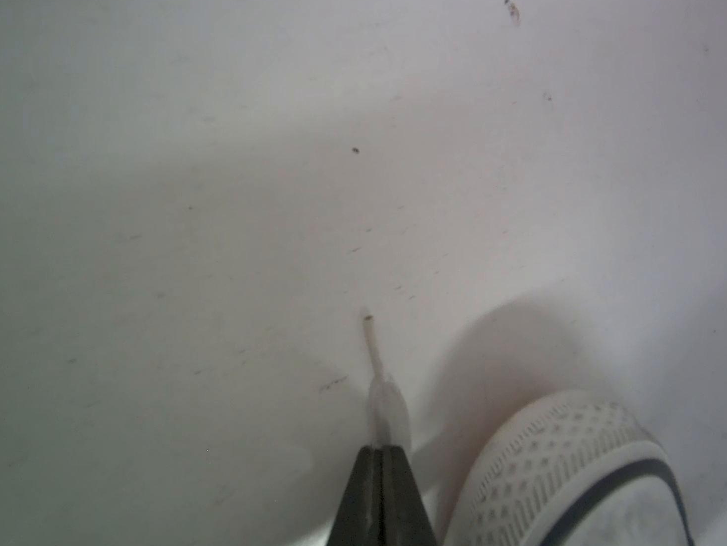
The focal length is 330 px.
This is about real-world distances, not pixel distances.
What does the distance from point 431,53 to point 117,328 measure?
0.334 feet

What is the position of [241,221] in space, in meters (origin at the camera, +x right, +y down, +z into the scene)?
(-0.029, -0.011, 0.082)

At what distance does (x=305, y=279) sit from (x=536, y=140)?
8.3 cm

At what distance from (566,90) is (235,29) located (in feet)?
0.331

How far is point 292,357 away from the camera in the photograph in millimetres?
87

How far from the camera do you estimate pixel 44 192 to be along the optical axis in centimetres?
7.2

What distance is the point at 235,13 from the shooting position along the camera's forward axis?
0.080 metres

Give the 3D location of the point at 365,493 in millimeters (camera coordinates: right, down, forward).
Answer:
(1, 46, 74)

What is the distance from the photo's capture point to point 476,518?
0.269ft

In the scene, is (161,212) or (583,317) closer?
(161,212)

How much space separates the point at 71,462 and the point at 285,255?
0.060 m

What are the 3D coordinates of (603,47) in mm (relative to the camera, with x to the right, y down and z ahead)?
(84, -74, 112)

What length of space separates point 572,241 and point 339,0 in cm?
9.7

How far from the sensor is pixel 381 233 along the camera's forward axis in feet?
0.298

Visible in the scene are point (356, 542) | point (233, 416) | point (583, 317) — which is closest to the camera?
point (356, 542)

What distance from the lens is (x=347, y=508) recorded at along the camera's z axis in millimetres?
70

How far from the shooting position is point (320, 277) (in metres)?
0.088

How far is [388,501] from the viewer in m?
0.072

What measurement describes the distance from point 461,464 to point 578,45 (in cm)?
13.4

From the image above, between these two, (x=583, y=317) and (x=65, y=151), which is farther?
(x=583, y=317)

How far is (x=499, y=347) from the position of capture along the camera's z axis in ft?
0.334

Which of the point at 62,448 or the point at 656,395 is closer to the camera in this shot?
the point at 62,448

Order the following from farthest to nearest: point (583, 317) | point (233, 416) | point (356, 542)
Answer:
point (583, 317), point (233, 416), point (356, 542)
